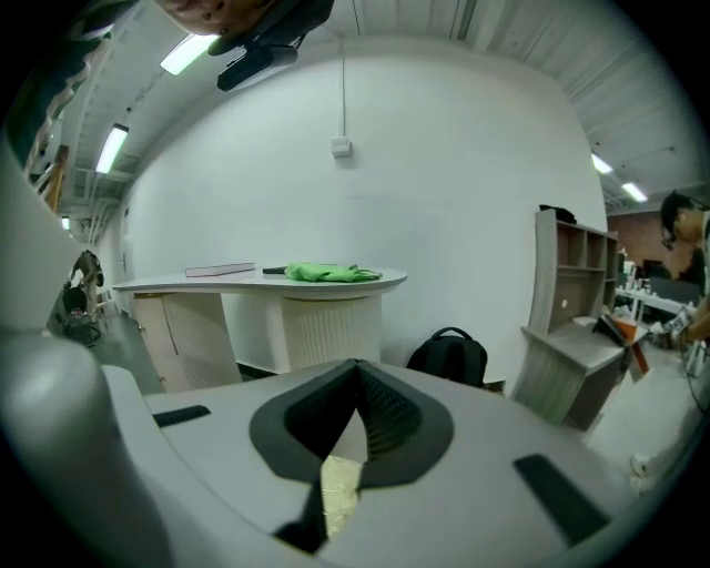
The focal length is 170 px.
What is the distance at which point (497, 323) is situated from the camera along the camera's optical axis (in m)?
0.70

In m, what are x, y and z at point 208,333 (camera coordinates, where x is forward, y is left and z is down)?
(0.531, 0.607, 0.210)

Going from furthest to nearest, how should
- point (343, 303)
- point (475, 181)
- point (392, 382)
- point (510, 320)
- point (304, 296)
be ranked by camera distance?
1. point (510, 320)
2. point (475, 181)
3. point (343, 303)
4. point (304, 296)
5. point (392, 382)

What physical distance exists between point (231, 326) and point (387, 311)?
1009 mm

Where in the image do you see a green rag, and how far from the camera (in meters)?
(330, 273), 0.282 meters

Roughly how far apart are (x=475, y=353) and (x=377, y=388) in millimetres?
640

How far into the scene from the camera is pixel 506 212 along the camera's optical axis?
619 millimetres

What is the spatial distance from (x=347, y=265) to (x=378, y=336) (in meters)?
0.40

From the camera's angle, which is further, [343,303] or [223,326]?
[223,326]

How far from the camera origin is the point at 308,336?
0.35 m

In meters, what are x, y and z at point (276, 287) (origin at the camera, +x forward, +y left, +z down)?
(0.264, 0.135, 0.010)

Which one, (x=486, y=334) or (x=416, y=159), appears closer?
(x=416, y=159)

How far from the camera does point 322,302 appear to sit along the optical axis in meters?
0.33

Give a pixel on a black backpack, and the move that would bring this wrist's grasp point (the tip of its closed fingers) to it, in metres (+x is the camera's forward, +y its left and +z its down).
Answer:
[448,353], offset (0.439, -0.341, 0.211)

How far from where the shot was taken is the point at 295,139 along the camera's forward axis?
0.69 meters

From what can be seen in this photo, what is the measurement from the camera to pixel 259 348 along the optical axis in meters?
0.93

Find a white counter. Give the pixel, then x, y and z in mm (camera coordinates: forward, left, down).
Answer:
(266, 287), at (269, 157, 11)

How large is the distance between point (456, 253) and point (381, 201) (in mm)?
409

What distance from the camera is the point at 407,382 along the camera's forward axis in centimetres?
7.9

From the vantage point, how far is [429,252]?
698 millimetres
